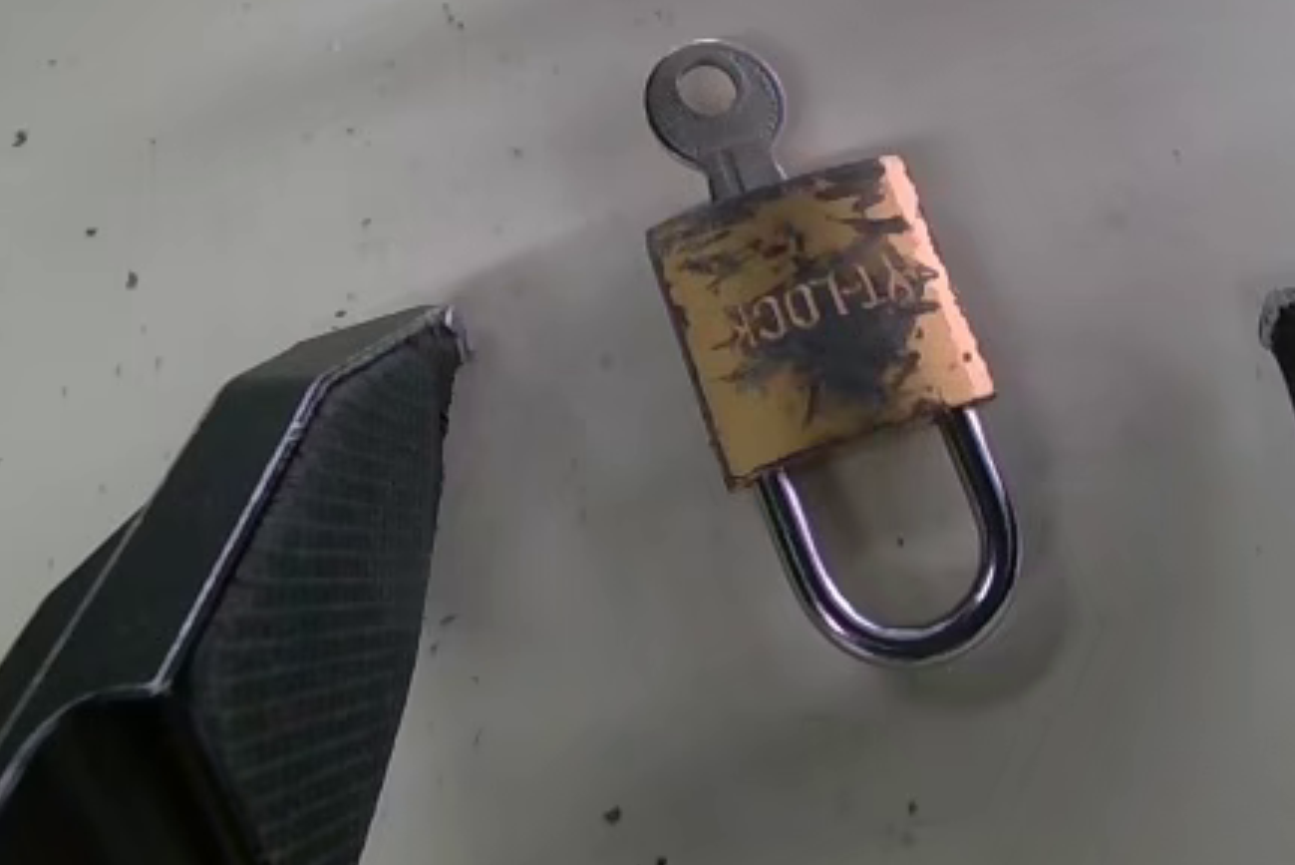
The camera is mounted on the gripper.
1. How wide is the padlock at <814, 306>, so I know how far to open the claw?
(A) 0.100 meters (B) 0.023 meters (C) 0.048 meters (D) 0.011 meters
B
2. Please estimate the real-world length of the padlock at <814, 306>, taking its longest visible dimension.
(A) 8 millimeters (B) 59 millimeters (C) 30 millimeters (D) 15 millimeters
B
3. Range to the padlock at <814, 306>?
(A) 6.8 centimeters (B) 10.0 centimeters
B
